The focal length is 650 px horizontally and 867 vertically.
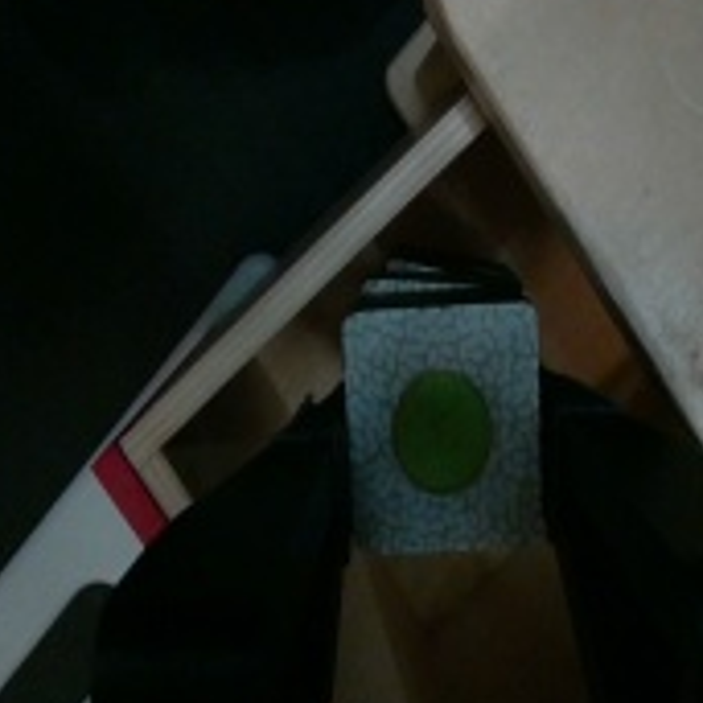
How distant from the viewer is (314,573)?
9.6 cm

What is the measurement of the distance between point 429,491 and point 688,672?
0.176ft

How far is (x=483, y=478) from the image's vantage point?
4.61 inches

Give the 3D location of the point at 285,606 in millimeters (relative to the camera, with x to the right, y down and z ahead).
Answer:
(-8, 23, 79)

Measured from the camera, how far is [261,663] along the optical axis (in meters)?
0.072

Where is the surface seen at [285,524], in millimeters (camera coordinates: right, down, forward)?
(-9, 18, 89)

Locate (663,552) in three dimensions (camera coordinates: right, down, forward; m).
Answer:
(0.038, 0.019, 0.076)

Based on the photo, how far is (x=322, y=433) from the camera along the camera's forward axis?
0.379 feet

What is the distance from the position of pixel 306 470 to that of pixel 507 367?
0.127 ft

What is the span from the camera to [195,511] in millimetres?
93

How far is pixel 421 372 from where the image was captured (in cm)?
11.6

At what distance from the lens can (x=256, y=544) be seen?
8.5 centimetres

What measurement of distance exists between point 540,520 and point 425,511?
0.070ft

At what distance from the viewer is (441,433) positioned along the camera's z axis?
0.383 feet

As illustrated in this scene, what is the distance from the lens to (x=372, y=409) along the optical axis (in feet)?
0.388
